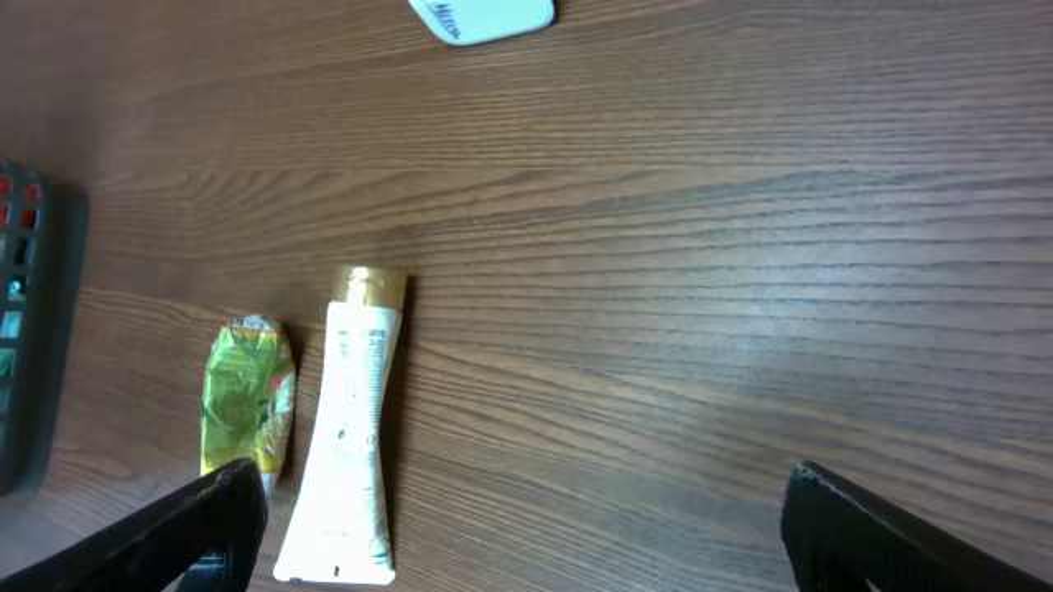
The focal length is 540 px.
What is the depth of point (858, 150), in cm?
26.6
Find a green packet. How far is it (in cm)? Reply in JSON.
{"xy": [250, 370], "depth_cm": 37.6}
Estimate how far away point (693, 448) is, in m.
0.285
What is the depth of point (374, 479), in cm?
33.6
